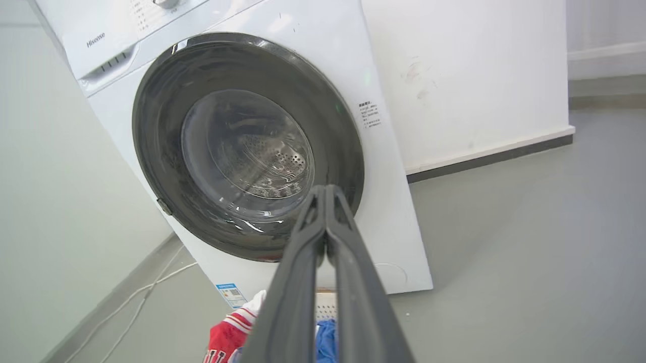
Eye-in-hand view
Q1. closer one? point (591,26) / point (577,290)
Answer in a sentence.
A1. It looks like point (577,290) is nearer.

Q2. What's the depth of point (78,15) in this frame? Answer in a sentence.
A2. That's 457 millimeters.

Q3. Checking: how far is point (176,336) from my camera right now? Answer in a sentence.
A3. Point (176,336) sits about 832 millimeters away.

